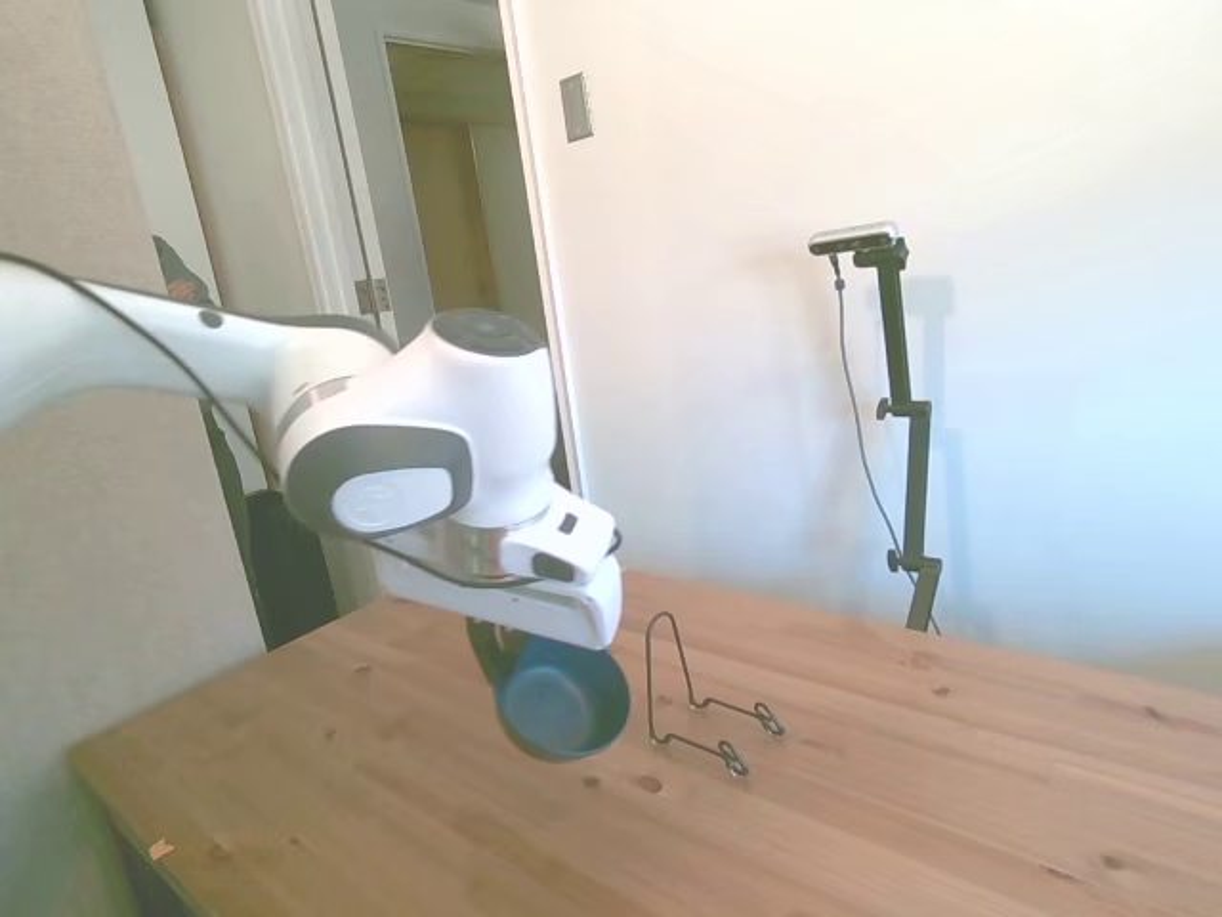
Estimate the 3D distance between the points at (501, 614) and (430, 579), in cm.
6.3
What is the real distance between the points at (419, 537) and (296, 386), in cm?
15.4
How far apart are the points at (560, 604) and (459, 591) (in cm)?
8.6
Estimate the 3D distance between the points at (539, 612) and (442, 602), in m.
0.086
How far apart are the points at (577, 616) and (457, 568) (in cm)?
10.2
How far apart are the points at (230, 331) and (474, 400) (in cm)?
17.2
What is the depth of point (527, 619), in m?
0.597
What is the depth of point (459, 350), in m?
0.455
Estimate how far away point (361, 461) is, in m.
0.436
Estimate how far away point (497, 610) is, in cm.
60.1
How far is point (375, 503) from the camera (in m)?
0.453
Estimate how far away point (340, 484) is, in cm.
43.7
